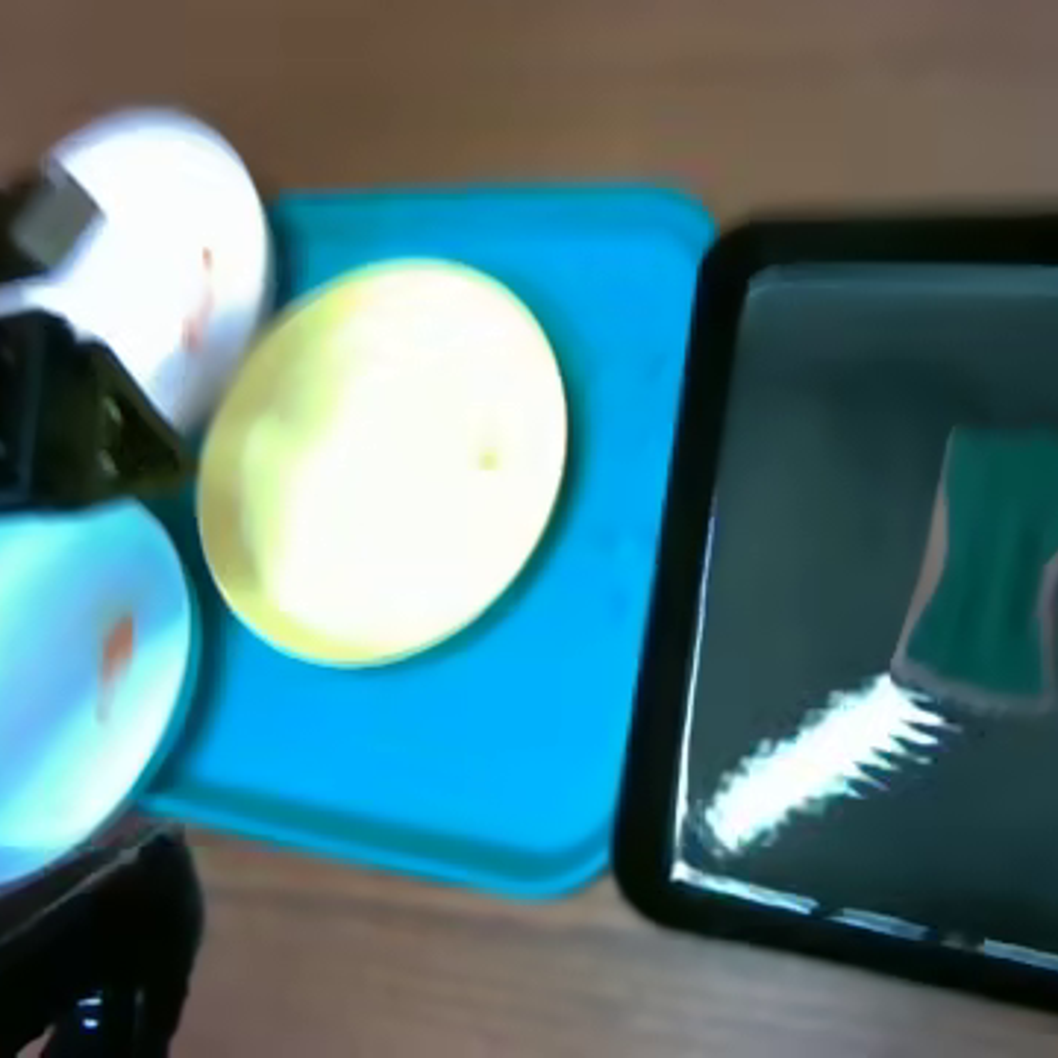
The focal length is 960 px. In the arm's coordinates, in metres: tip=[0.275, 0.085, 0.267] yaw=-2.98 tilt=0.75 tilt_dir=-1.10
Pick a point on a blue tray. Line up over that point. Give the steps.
Blue tray: at (609, 442)
Going straight down, the gripper lands at: (854, 818)
Gap right in the picture ≈ -0.097 m
Gap up in the picture ≈ 0.157 m
Picture right, in the arm's axes = (cos(yaw), sin(yaw)) = (cos(-2.98), sin(-2.98)) = (-0.987, -0.161)
Picture up, in the arm's axes = (-sin(yaw), cos(yaw)) = (0.161, -0.987)
Move = gap right × picture right + gap up × picture up = -0.097 × (-0.987, -0.161) + 0.157 × (0.161, -0.987) = (0.121, -0.139) m
Goal = tip + move = (0.275, 0.085) + (0.121, -0.139) = (0.396, -0.054) m
Length of the move = √(0.121² + (-0.139)²) = 0.184 m
Lined up before moving (within 0.02 m)? 0.184 ≥ 0.02, so no
